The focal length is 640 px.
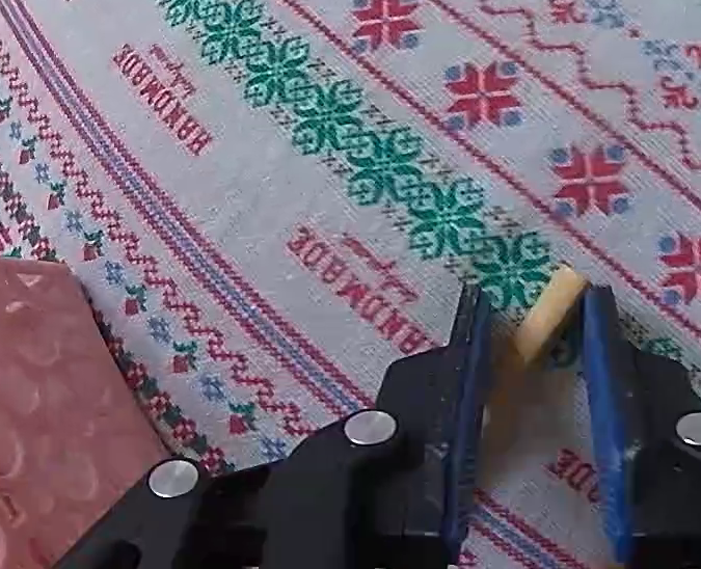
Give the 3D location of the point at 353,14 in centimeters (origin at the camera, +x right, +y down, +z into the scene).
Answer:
(-0.1, -6.9, 15.8)

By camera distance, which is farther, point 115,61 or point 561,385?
point 115,61

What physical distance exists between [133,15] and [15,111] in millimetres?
57

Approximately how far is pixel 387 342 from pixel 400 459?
72 millimetres

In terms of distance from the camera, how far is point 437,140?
0.493 ft

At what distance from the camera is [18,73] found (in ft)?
0.640

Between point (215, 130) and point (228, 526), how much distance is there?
117mm

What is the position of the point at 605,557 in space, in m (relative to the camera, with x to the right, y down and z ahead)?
(0.055, 0.068, 0.136)

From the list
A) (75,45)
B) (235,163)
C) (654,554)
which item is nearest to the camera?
(654,554)

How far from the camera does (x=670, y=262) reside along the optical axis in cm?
13.4

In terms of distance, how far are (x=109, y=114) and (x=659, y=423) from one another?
16.8cm

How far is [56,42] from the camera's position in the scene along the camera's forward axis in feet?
0.623

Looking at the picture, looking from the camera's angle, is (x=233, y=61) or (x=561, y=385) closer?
(x=561, y=385)

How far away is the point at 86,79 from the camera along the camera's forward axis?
184 mm

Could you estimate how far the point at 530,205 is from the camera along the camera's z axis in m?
0.144

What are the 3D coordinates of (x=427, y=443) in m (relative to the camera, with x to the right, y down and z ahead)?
(0.009, 0.021, 0.084)

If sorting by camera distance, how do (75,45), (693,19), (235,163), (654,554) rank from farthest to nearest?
(75,45), (235,163), (693,19), (654,554)

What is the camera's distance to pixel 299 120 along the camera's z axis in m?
0.161

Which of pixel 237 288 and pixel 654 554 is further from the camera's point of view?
pixel 237 288

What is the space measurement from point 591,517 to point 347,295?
0.078 m

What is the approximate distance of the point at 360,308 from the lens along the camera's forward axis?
15.5 cm

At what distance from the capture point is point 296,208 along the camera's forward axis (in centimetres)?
16.1
